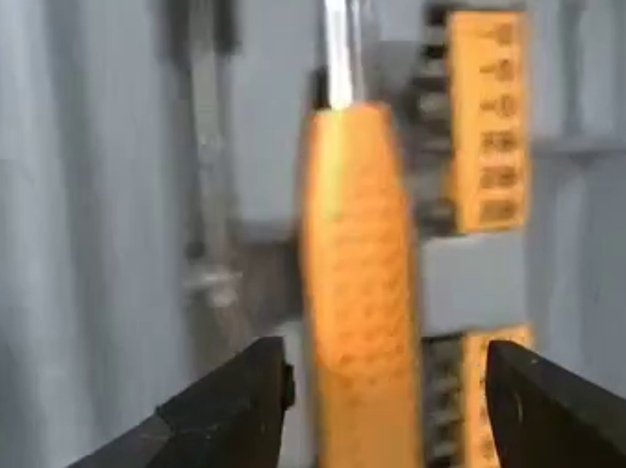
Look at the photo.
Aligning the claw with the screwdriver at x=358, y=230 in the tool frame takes 0.2 in to the left and 0.8 in up.
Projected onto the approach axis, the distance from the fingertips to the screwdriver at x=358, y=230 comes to 0.6 in.
